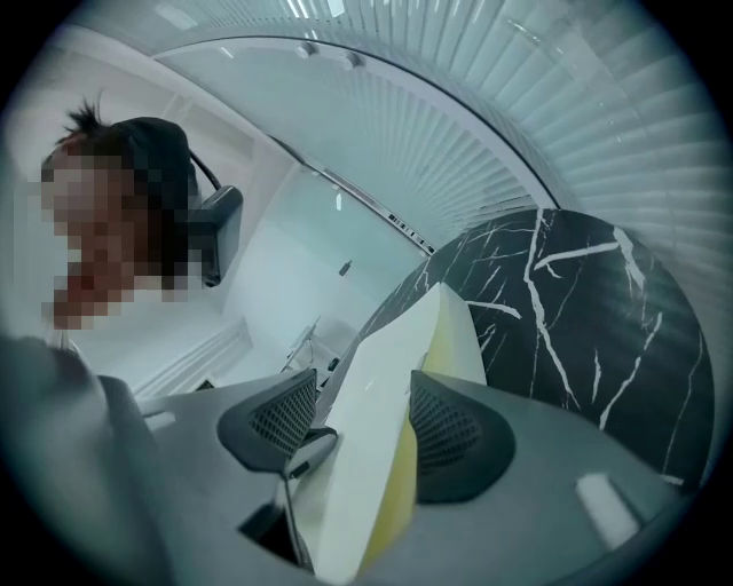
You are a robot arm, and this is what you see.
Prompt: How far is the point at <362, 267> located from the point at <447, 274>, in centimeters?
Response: Approximately 185.3 cm.

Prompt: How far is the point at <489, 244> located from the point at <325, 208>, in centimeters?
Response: Approximately 212.7 cm.

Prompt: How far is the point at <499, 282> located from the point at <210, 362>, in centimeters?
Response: Approximately 360.0 cm.

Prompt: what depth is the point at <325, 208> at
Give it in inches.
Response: I'd say 81.0 in.

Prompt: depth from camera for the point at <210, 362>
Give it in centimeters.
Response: Approximately 217.7 cm.

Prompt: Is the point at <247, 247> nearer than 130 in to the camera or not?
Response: Yep

